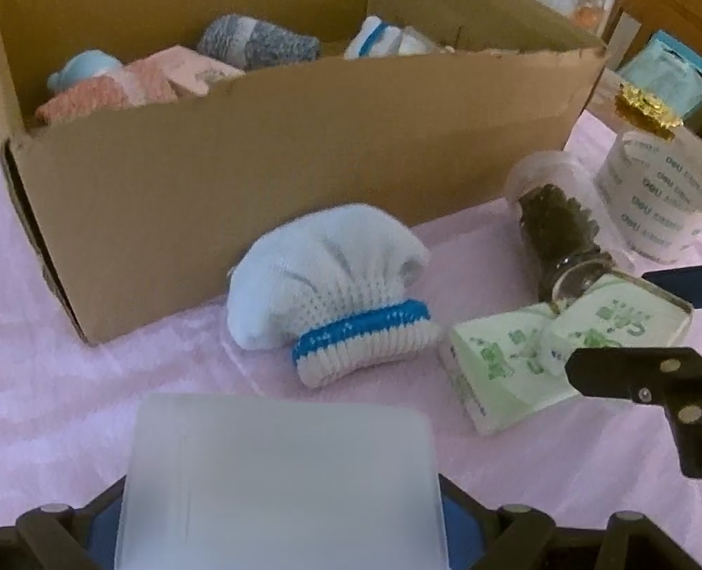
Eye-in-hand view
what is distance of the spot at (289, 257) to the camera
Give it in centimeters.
18.5

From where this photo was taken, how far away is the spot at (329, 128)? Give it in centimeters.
17.0

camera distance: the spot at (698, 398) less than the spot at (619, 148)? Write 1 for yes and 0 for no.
1

